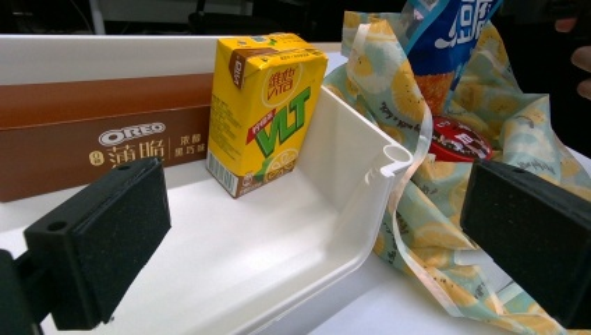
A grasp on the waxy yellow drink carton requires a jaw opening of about 74 mm.
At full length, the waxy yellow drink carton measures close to 111 mm.
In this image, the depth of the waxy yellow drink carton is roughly 199 mm.
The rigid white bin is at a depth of 201 mm.
